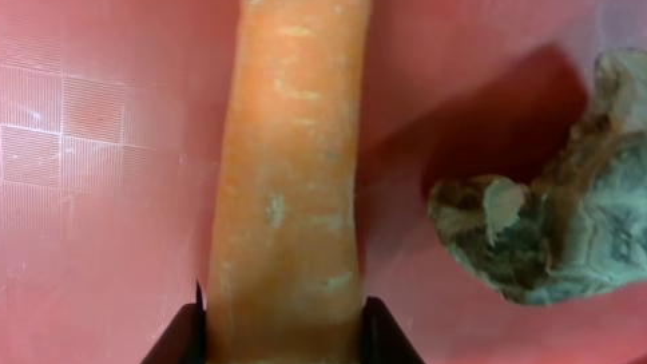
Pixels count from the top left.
The spot at pixel (400, 18) is at a depth of 8.7cm.
The depth of the spot at pixel (464, 40) is 9.1cm.
The distance separating the spot at pixel (456, 170) and the spot at pixel (484, 304) is roughly 3.9cm.
